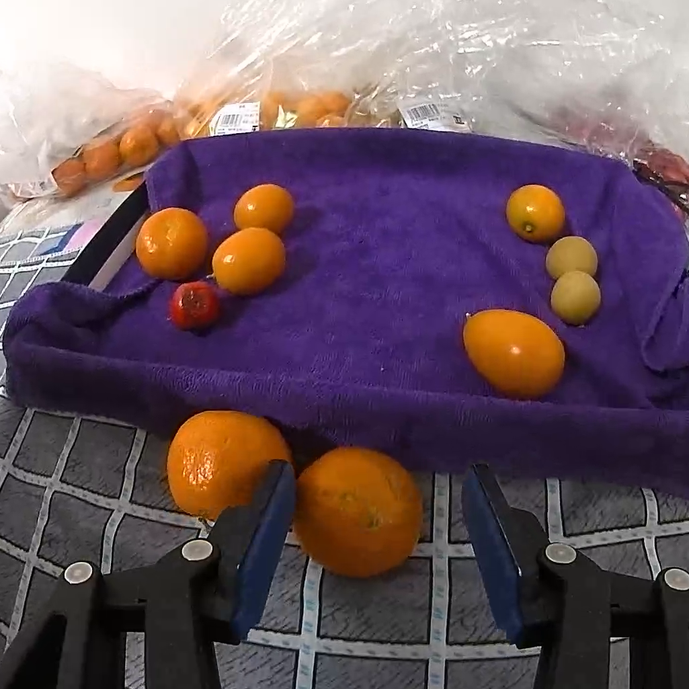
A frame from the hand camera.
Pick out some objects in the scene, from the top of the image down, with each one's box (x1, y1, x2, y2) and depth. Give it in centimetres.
1. large orange fruit: [319, 91, 352, 115]; 29.6 cm
2. large orange fruit: [294, 95, 331, 128]; 28.6 cm
3. large orange fruit: [155, 116, 180, 147]; 32.3 cm
4. large orange fruit: [119, 122, 160, 167]; 30.9 cm
5. large orange fruit: [81, 138, 121, 183]; 29.7 cm
6. large orange fruit: [52, 158, 87, 197]; 28.3 cm
7. large orange fruit: [233, 184, 294, 235]; 20.8 cm
8. large orange fruit: [506, 184, 565, 243]; 20.1 cm
9. large orange fruit: [135, 208, 208, 281]; 18.8 cm
10. large orange fruit: [212, 227, 286, 296]; 18.2 cm
11. red fruit: [169, 281, 221, 330]; 17.3 cm
12. large orange fruit: [463, 309, 565, 399]; 14.6 cm
13. large orange fruit: [167, 411, 292, 520]; 11.2 cm
14. large orange fruit: [294, 448, 422, 577]; 11.3 cm

